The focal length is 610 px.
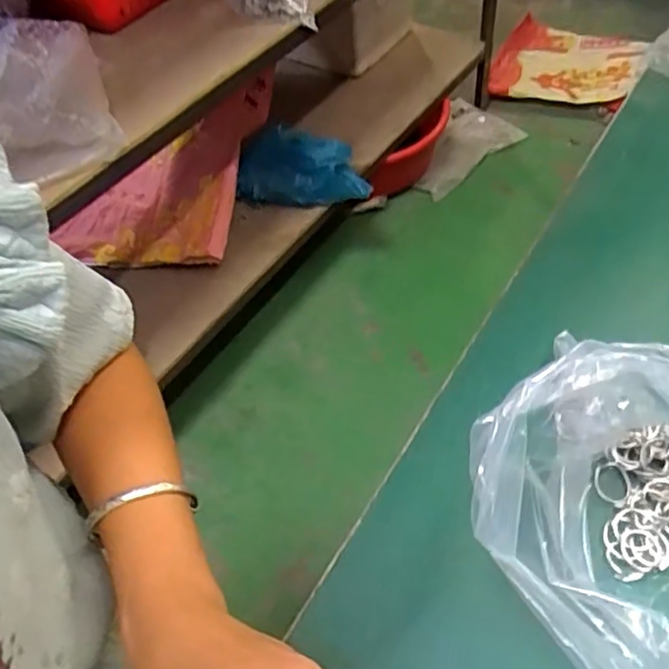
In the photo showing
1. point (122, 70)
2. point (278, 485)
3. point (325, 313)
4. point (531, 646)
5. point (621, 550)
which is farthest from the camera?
point (325, 313)

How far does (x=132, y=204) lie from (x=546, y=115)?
110.0cm

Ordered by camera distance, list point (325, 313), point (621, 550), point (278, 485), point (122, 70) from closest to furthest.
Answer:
point (621, 550)
point (122, 70)
point (278, 485)
point (325, 313)

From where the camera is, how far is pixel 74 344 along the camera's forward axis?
0.352m

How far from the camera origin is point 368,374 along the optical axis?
1.291 metres

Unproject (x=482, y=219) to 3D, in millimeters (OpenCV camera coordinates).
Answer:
(357, -277, 1479)

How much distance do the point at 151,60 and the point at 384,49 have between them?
30.75 inches

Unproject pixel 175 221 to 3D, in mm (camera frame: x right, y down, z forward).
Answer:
(-314, -223, 1207)

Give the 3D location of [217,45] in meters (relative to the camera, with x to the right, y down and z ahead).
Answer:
(-0.183, -0.451, 0.956)

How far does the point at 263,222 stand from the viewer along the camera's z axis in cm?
121.4

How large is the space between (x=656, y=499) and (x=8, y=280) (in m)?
0.337

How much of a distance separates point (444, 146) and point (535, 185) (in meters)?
0.243

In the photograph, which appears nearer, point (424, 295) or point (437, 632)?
point (437, 632)

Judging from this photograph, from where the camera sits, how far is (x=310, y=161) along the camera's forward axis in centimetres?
118.5

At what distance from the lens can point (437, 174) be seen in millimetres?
1510

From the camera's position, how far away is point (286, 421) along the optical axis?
1202 mm

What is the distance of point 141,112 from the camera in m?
0.972

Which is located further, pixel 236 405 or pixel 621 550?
pixel 236 405

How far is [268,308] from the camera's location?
1.371 m

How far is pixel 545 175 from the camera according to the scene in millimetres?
1496

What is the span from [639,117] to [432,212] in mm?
980

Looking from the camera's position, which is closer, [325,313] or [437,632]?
[437,632]

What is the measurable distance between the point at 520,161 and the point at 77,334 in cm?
141.8
